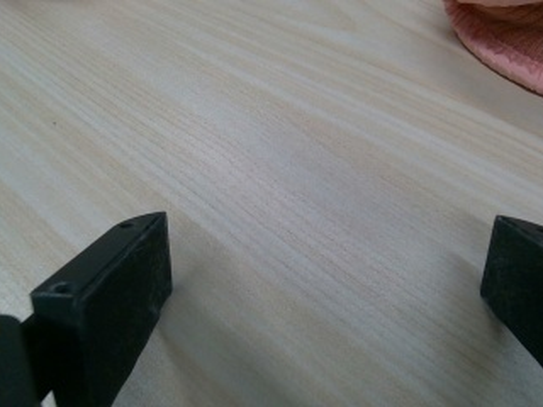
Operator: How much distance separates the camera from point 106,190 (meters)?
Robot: approximately 0.119 m
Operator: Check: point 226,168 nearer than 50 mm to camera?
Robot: no
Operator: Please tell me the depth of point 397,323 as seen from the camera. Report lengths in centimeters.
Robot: approximately 9.5 cm
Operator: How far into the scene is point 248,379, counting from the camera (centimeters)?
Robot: approximately 9.1 cm
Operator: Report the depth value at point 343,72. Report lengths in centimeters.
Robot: approximately 13.9 cm
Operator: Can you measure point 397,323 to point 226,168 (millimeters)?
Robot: approximately 69 mm
